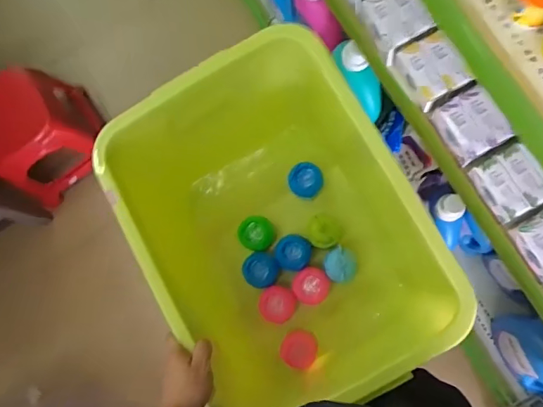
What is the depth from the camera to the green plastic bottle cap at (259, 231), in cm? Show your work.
Edge pixels: (237, 233), (276, 233)
Physical span across the view ~ 7.5 cm
Span in the image = 276 - 237 = 39 px
Focal length ~ 440 px
Distance = focal length * physical span / span in the image = 440 * 7.5 / 39 = 84.6 cm
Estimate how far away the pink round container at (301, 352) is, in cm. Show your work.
Edge pixels: (298, 329), (298, 370)
Physical span across the view ~ 7.3 cm
Span in the image = 370 - 329 = 41 px
Distance = focal length * physical span / span in the image = 440 * 7.3 / 41 = 78.3 cm
